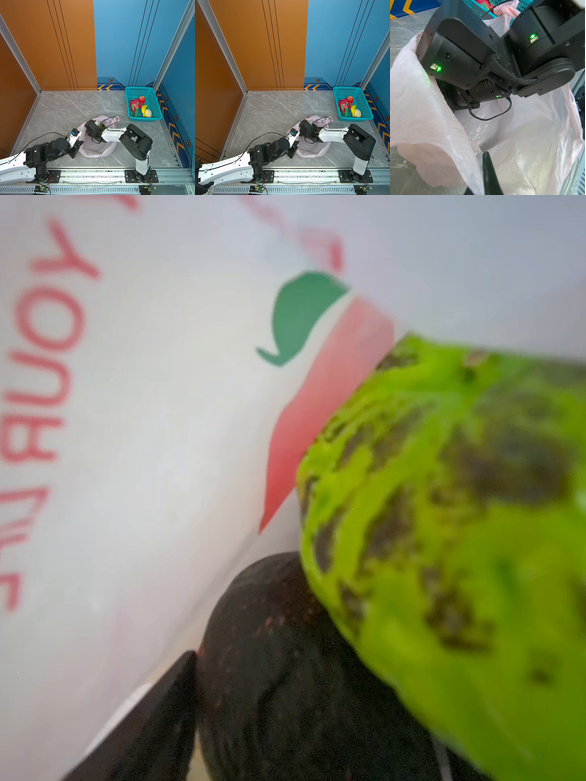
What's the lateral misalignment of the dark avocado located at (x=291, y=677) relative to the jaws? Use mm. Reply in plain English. 4 mm to the left, roughly.
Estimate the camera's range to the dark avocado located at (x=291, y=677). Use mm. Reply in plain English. 64 mm or so.
